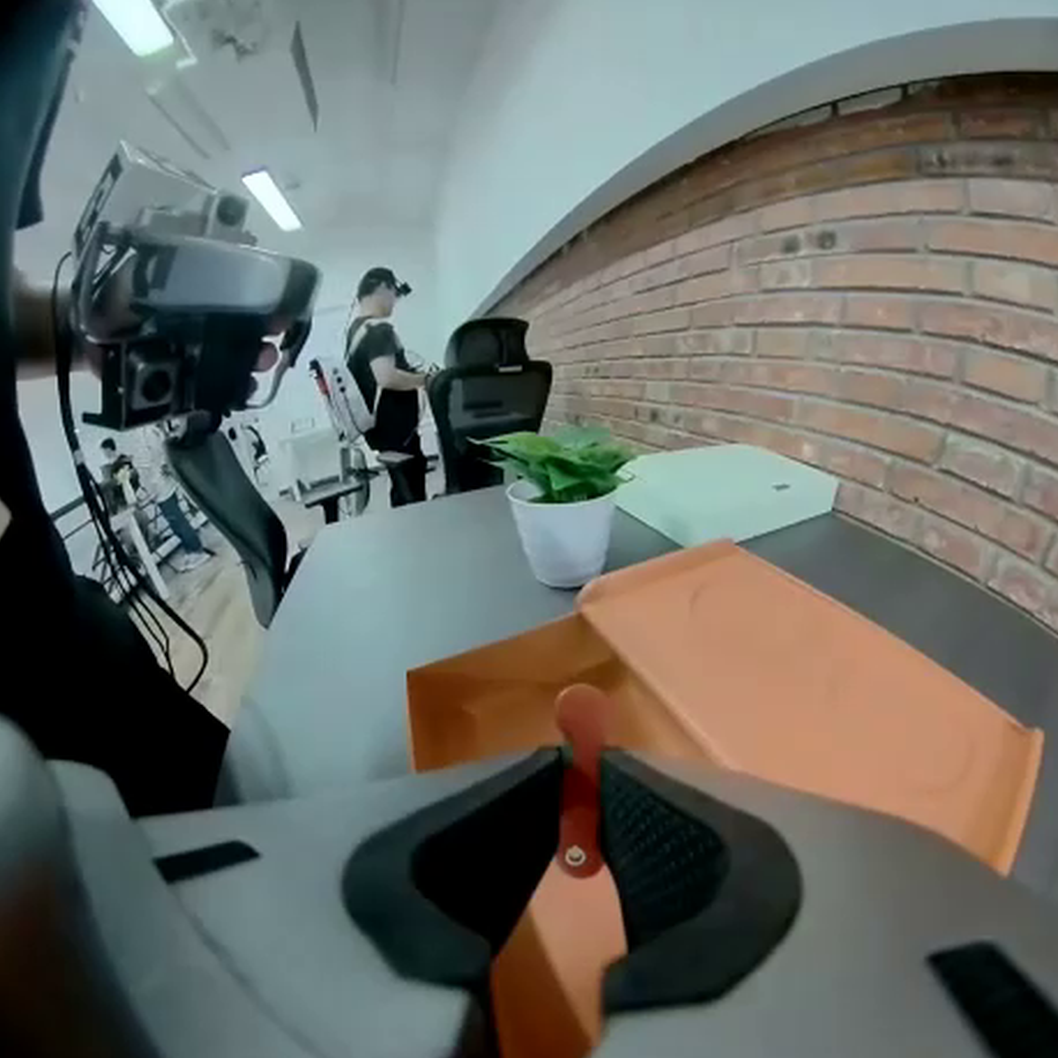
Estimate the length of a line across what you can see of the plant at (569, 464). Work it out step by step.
Actual span: about 12.9 cm
Edges: (507, 471), (631, 459)
Span in pixels = sqrt((631 - 507)^2 + (471 - 459)^2) = 125 px
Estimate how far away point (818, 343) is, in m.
0.46
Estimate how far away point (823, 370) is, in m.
0.47
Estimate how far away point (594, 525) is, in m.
0.34
